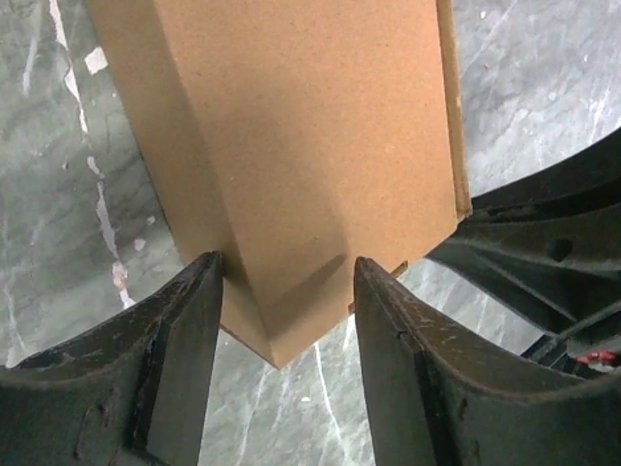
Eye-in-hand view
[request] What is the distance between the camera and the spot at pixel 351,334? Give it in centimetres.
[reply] Close to 26.0 centimetres.
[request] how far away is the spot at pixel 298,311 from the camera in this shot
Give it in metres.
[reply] About 0.154 metres from the camera.
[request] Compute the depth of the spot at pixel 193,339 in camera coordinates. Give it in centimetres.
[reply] Depth: 11.3 centimetres.
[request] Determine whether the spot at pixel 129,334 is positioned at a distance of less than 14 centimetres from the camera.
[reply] Yes
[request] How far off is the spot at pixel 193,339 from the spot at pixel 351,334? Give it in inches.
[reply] Estimated: 6.2 inches.
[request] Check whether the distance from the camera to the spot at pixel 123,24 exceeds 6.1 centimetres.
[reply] Yes
